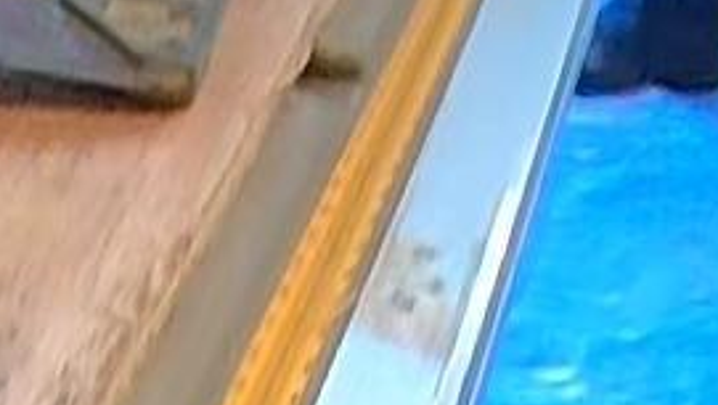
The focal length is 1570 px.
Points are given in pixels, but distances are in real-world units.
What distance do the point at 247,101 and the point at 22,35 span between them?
1.94 inches

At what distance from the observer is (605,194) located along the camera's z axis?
1.969 m

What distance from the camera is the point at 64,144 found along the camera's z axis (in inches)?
12.21

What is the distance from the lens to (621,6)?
6.710 ft

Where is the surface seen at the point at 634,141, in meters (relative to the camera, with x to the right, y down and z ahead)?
(0.355, -0.079, 2.106)

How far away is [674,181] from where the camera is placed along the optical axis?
6.717 ft

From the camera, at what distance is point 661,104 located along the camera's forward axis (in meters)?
2.222

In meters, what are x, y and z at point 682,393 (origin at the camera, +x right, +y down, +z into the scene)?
(0.324, 0.193, 1.633)

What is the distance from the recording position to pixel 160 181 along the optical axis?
301 mm

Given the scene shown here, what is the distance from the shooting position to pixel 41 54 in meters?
0.317

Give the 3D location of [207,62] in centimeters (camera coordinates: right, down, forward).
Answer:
(-3.1, -2.9, 32.4)

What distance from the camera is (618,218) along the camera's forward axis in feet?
6.275

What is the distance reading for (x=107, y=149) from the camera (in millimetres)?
306
